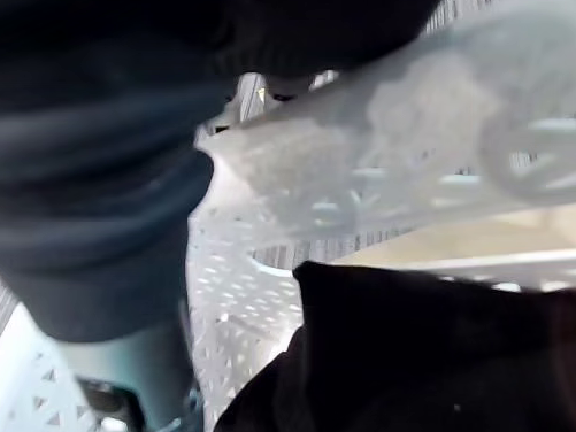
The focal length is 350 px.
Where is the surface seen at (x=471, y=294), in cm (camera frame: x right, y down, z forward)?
(4.7, 2.0, 9.0)

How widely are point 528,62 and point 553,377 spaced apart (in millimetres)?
79

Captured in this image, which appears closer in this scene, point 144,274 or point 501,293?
point 144,274

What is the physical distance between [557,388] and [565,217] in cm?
9.7

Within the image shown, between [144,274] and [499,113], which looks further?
[499,113]

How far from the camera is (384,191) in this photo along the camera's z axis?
0.285ft

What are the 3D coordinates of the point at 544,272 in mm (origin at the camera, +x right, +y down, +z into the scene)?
(87, 19, 121)

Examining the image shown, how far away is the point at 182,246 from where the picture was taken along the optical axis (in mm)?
65

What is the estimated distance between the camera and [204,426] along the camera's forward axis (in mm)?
109

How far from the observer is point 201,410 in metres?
0.113

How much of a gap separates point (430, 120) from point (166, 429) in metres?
0.098

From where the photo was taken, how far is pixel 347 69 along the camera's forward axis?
6.8cm

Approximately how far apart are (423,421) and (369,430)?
0.037 ft

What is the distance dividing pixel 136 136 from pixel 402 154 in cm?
5.6

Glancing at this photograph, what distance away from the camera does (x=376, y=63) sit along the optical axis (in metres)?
0.064

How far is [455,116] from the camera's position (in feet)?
0.240

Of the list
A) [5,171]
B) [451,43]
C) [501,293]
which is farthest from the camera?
[501,293]

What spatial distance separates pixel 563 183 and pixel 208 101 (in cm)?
10.1

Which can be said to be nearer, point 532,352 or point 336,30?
point 336,30

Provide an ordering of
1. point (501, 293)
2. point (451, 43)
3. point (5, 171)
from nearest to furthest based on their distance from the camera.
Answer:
point (5, 171)
point (451, 43)
point (501, 293)

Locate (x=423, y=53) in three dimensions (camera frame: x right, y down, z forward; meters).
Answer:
(0.024, -0.029, 0.062)

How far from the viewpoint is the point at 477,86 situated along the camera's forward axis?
0.070m

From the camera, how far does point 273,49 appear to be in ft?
0.200
